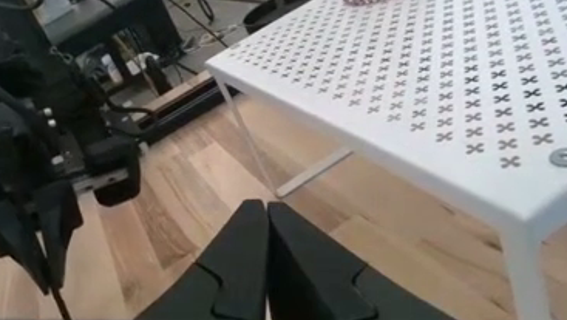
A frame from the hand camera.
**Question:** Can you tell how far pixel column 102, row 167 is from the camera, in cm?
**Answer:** 39.4 cm.

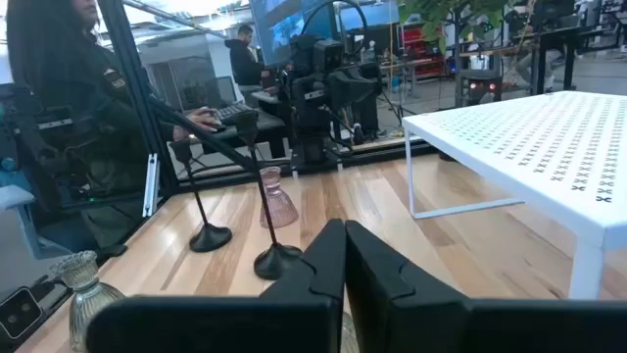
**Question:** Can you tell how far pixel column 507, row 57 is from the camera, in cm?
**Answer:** 399.6 cm.

